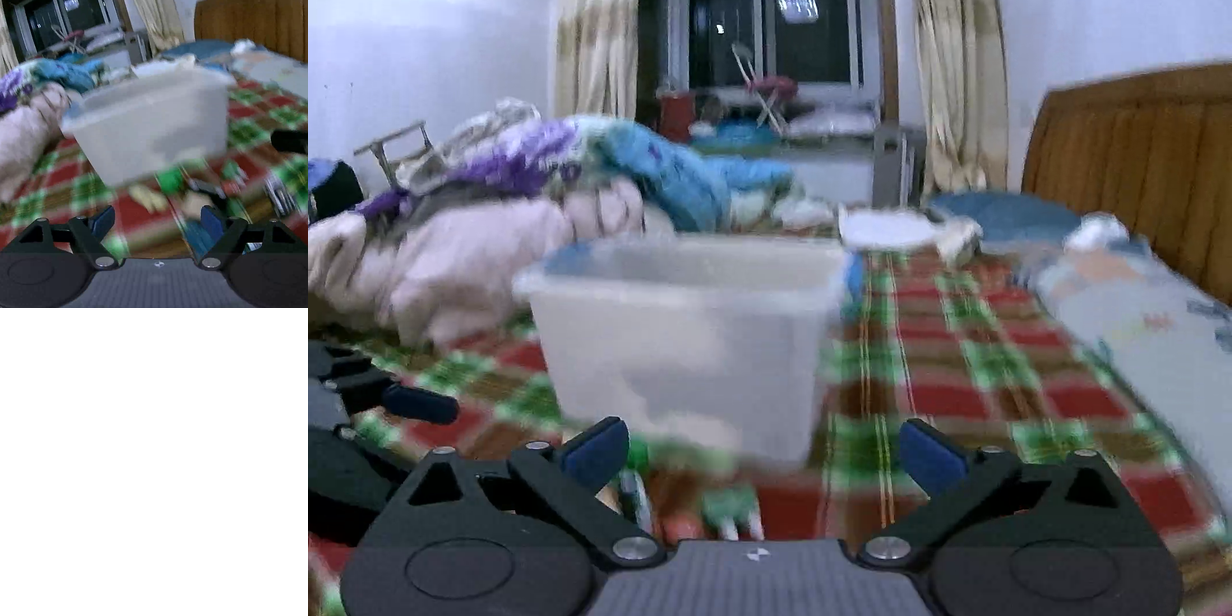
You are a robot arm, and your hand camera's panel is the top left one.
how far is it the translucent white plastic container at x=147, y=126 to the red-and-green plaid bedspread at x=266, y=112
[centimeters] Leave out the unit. 34.8
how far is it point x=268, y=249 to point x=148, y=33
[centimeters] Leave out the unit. 217.2
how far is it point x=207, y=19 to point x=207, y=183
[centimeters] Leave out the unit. 153.5
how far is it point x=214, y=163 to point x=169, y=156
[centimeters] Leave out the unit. 8.0
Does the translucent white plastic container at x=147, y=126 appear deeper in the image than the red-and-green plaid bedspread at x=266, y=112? no
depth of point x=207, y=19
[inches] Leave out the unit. 45.5
